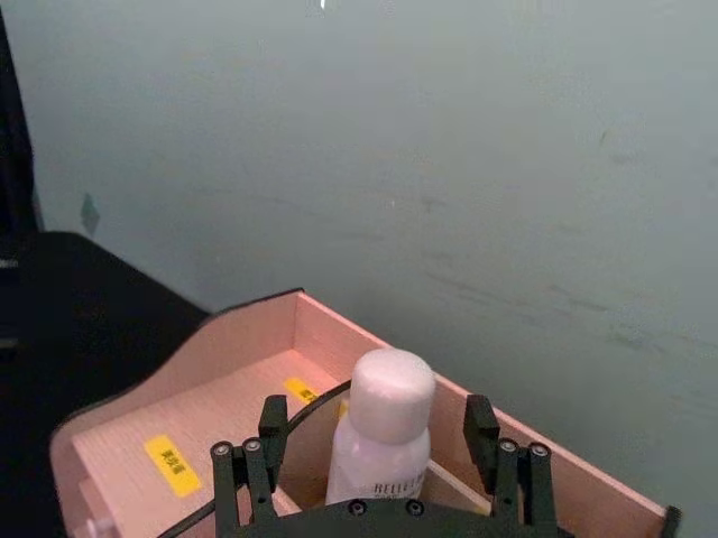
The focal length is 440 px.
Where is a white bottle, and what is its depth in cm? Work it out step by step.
Location: (383, 447)
Edges: (339, 424), (428, 433)
Apparent span = √((428 − 339)² + (433 − 424)²) = 89 px
Real span ≈ 4.0 cm
Depth = focal length × real span / apparent span = 440 × 4.0 / 89 = 19.8 cm
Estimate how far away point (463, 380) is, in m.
0.376
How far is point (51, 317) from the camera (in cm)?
53.0
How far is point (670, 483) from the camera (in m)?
0.296
